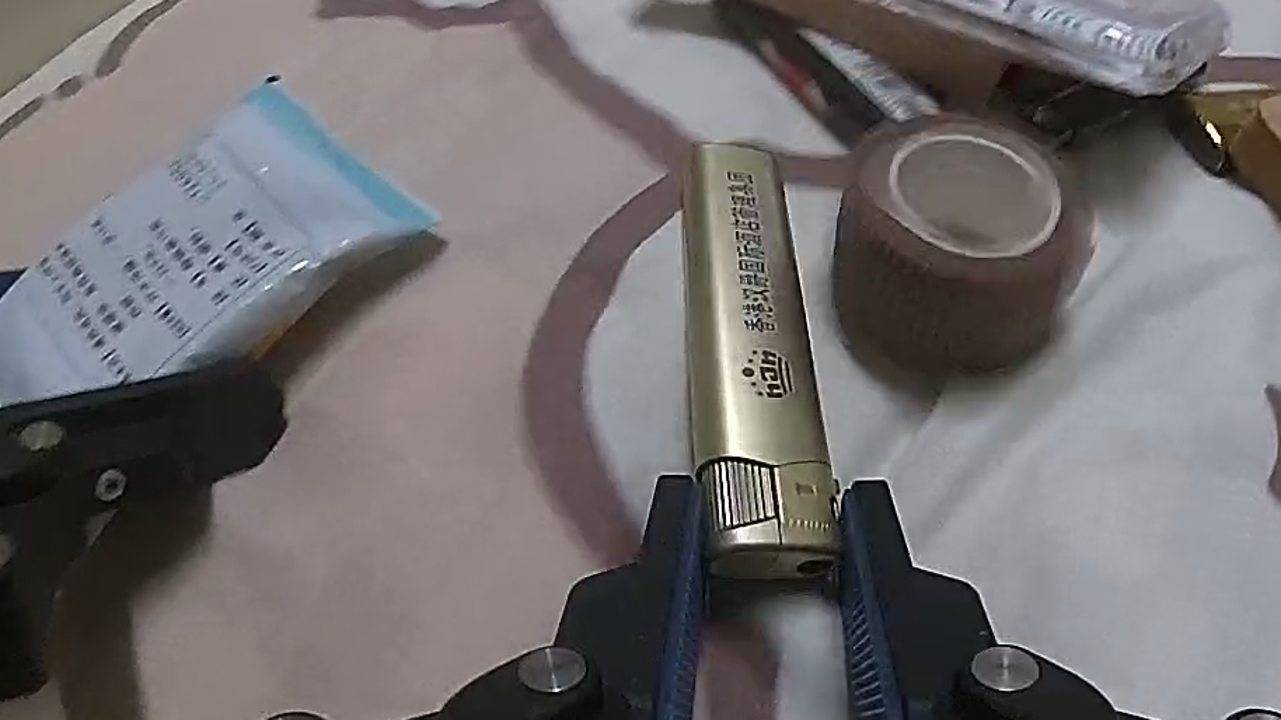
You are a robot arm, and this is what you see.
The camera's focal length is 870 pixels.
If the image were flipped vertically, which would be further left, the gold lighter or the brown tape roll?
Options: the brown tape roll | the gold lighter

the gold lighter

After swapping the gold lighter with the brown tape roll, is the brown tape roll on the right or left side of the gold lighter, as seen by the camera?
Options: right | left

left

